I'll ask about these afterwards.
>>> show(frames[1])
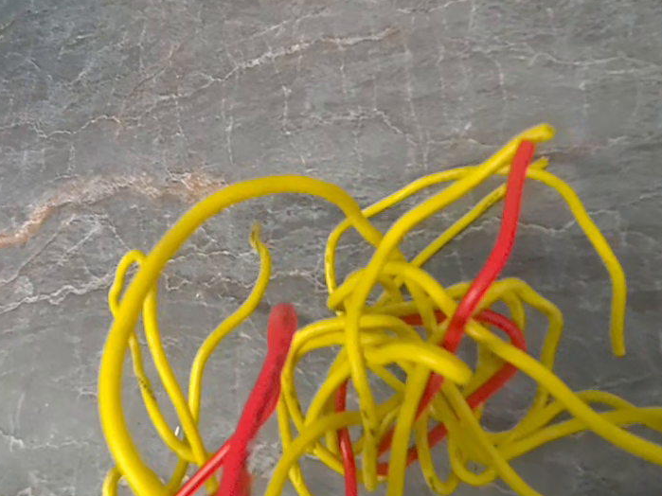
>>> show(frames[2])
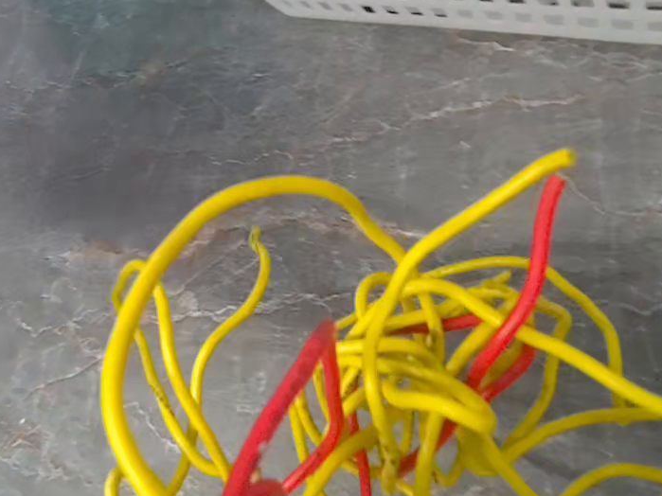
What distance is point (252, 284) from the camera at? Relative to the camera, point (252, 284) sits at a depth of 25.8 centimeters.
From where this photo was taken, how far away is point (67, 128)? The camera is separated from point (67, 128) by 34.4 centimeters.
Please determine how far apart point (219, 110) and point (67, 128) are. The actual distance between point (219, 110) and point (67, 128) is close to 10.4 centimeters.
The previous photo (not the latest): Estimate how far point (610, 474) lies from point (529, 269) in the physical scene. Measured point to point, point (529, 269) and point (610, 474) are 5.3 centimeters apart.
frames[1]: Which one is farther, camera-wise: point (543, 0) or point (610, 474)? Between point (543, 0) and point (610, 474), the more distant from the lens is point (543, 0).
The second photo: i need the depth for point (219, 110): Looking through the camera, point (219, 110) is about 30.3 centimeters away.
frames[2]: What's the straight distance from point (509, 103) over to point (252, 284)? Going straight from point (509, 103) to point (252, 284) covers 11.7 centimeters.
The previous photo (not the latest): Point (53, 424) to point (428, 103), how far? The distance separating point (53, 424) and point (428, 103) is roughly 16.7 centimeters.
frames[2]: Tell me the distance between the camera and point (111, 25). The scene depth at point (111, 25) is 36.5 centimeters.
